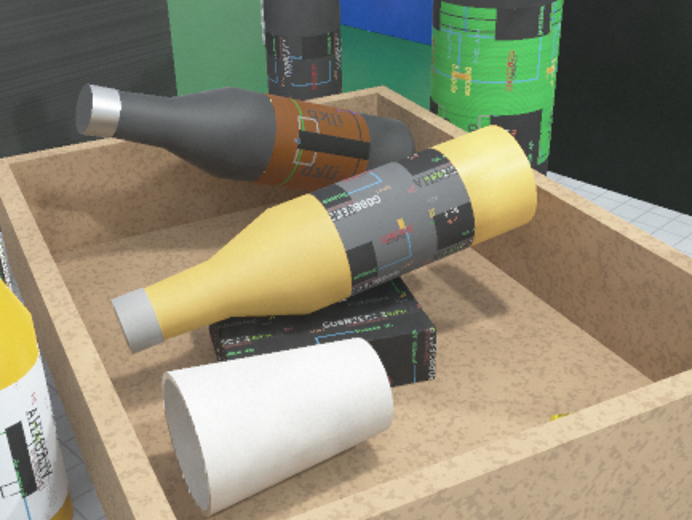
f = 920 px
Could you figure out which of the cup near [272, 416] and the bottle near [344, 239] is farther away?
The bottle

Tell me which of point [419, 428] and point [459, 56] is more distant from the lens.
Point [459, 56]

How far into the scene is point [611, 428], counting from the camera?
35.5 centimeters

Find the depth of point [493, 100].
62.4 centimeters

How far back from the lens is point [576, 348]?
52.5 centimeters

Which is farther out, point [213, 146] or point [622, 386]?
Point [213, 146]

Could you tell me how far apart the bottle near [344, 239] and the cup near [272, 416] really are?
11.2 centimeters

How far is point [576, 348] away from point [493, 100]?
18.9 centimeters

